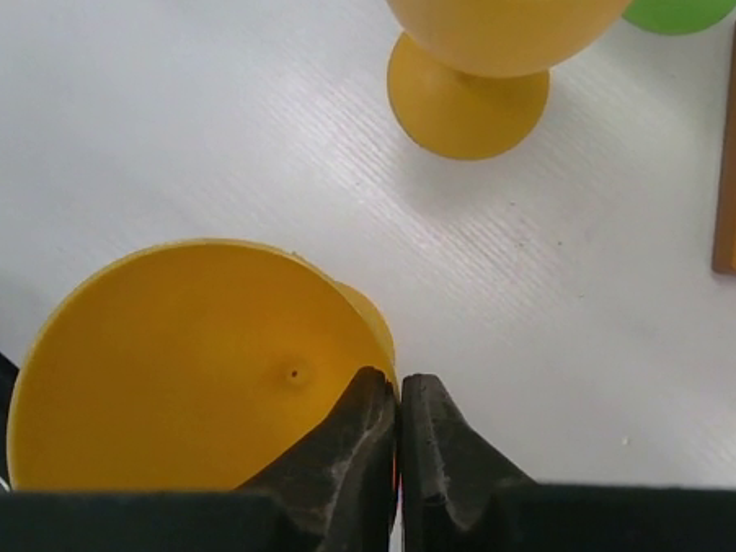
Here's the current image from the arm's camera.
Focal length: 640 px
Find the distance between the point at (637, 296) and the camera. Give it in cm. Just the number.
28.9
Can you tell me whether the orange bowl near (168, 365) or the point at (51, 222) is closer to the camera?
orange bowl near (168, 365)
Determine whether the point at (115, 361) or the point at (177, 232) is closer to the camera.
point at (115, 361)
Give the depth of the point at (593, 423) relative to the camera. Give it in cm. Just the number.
28.8
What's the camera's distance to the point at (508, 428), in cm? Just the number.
29.0
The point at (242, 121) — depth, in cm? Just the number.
30.7
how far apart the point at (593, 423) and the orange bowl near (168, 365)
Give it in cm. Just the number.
21.3
